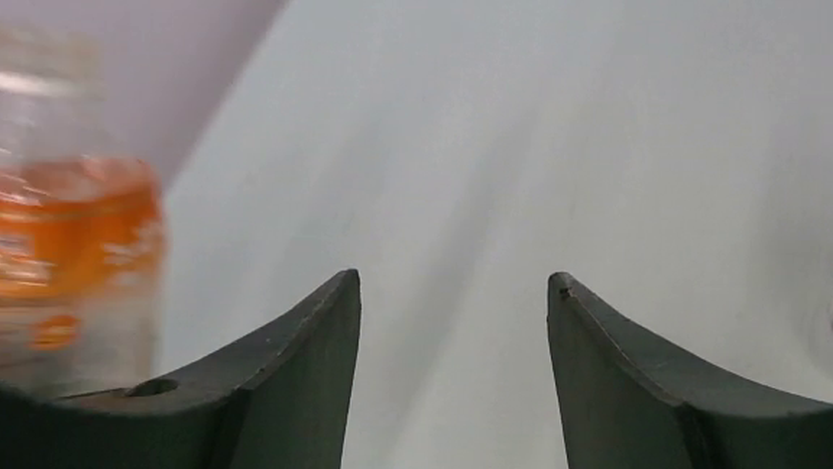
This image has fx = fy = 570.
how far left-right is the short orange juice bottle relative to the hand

left 0.104 meters

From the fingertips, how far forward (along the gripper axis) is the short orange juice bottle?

0.015 meters

